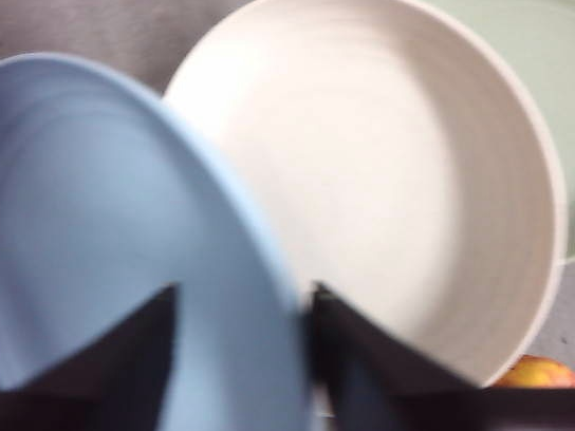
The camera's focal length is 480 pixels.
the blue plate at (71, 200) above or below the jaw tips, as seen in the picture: above
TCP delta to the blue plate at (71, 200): left 7 cm, up 1 cm, forward 6 cm
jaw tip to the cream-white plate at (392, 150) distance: 12 cm
